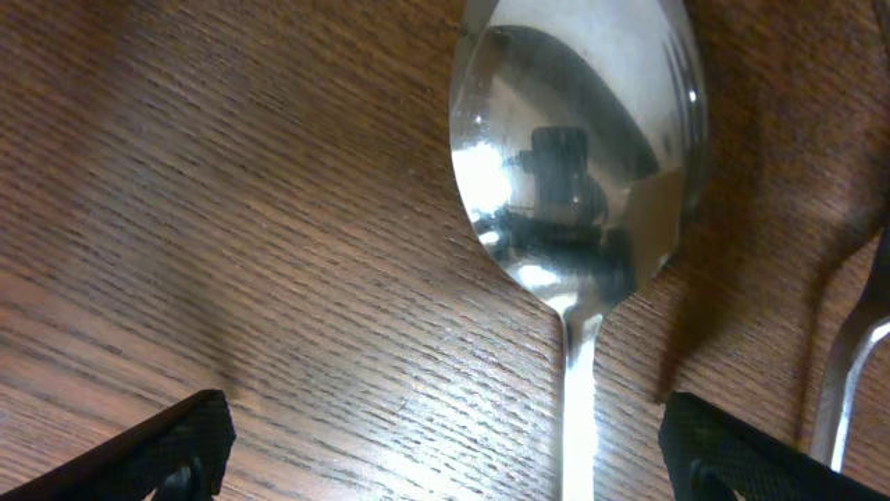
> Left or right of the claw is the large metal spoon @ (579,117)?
Right.
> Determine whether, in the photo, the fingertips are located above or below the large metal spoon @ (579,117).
Below.
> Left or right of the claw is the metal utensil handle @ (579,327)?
Right.
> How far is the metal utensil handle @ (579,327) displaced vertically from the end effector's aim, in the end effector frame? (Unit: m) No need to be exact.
0.02 metres up.
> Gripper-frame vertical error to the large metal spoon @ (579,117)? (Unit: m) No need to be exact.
0.06 metres up.
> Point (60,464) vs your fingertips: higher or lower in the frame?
Lower.
